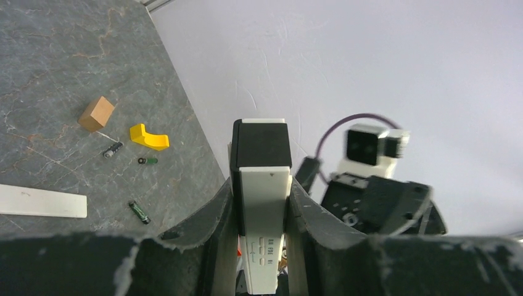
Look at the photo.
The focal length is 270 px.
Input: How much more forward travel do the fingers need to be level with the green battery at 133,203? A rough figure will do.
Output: The green battery at 133,203 is 5 inches ahead.
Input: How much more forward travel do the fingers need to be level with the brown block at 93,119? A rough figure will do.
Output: The brown block at 93,119 is 7 inches ahead.
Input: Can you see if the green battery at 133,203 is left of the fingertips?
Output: yes
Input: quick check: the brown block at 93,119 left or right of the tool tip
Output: Looks like left.
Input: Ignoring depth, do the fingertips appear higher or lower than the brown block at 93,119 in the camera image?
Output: The fingertips are lower in the camera image.
